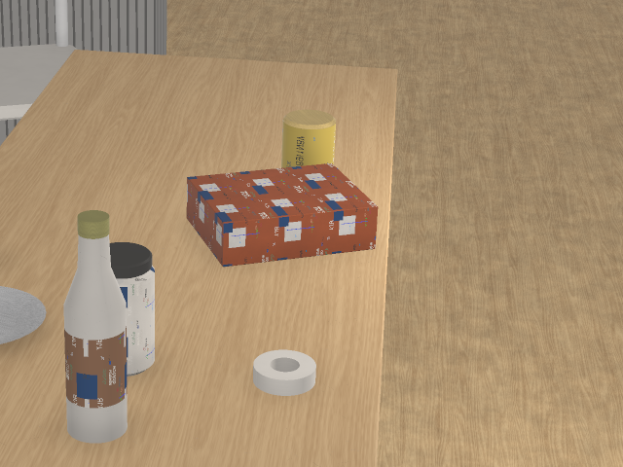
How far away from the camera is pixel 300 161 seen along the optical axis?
203.2 centimetres

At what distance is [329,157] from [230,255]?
10.95 inches

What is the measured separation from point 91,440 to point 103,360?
0.090m

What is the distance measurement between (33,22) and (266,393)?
84.21 inches

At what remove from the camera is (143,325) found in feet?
5.100

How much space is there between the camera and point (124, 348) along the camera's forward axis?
1432 millimetres

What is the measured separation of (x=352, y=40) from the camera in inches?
203.13

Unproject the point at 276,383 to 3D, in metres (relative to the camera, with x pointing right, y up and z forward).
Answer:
(-0.036, -0.158, 1.546)

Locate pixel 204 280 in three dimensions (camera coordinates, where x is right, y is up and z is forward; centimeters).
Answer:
(-13.1, -5.8, 180.1)

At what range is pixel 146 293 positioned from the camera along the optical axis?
1543 mm

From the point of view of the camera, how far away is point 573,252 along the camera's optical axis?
3.547 m

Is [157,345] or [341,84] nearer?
[157,345]

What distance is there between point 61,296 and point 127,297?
23.9cm

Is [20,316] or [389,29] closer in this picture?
[20,316]

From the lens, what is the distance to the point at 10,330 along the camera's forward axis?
165.2 centimetres

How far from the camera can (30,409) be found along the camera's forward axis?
4.936 feet

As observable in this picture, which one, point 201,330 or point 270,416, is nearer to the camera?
point 270,416

